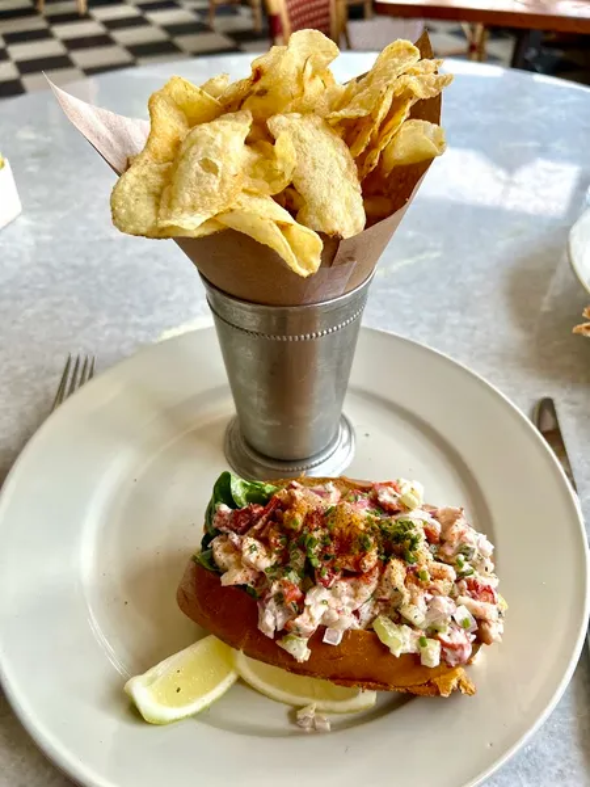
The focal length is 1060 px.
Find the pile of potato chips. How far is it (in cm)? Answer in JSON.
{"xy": [282, 148], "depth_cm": 47.0}
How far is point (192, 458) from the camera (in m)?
0.617
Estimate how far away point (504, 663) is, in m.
0.491
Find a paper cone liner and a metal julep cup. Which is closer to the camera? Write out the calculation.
Paper cone liner: at (239, 248), depth ≈ 47.6 cm
Metal julep cup: at (289, 383), depth ≈ 56.9 cm
Compare the depths: 47.6 < 56.9
Closer to the camera: paper cone liner
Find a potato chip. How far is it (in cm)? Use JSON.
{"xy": [323, 175], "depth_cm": 46.9}
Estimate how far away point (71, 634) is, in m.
0.509
